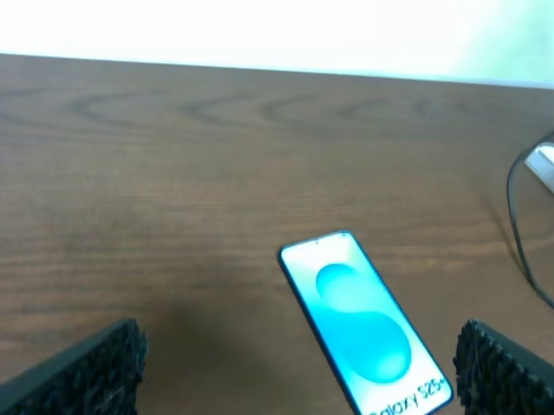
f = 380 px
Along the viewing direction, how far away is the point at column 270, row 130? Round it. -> Around 17 inches.
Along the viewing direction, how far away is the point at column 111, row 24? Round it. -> Around 17 inches.
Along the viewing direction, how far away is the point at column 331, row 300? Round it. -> Around 11 inches.
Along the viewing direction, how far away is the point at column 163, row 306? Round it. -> Around 11 inches.
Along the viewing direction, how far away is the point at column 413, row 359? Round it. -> Around 11 inches.
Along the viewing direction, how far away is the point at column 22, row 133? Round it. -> Around 14 inches.
